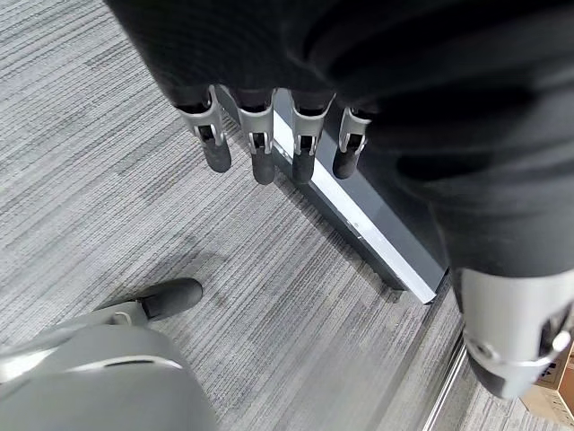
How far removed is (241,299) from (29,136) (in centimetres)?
45.0

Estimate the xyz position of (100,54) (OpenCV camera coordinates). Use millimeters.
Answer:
(-347, -319, 505)

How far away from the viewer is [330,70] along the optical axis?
0.06 m

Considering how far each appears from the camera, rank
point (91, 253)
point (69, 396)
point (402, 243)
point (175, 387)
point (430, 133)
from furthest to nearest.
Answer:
1. point (402, 243)
2. point (91, 253)
3. point (175, 387)
4. point (69, 396)
5. point (430, 133)

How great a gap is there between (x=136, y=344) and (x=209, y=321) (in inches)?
13.72

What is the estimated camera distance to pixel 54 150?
0.47 m

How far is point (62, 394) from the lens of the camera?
0.15 meters

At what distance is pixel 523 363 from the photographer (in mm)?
80

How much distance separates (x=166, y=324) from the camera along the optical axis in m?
0.51

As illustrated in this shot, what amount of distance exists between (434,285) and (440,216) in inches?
22.78

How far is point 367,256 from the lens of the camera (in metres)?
0.61

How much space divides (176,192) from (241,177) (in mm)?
131

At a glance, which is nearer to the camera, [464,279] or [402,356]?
[464,279]

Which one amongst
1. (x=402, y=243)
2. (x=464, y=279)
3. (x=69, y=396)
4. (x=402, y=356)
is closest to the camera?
(x=464, y=279)

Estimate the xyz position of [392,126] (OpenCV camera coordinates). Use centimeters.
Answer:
(2.2, -2.4, 6.3)

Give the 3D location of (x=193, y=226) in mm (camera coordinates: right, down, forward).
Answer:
(-193, -10, 540)

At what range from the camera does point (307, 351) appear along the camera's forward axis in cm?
59.5

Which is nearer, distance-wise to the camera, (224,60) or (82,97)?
(224,60)

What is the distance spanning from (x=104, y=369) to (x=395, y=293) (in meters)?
0.64

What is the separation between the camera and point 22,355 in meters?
0.20

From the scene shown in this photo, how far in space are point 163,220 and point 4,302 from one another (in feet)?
0.85

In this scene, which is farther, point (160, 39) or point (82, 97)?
point (82, 97)

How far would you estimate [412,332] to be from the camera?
0.70m
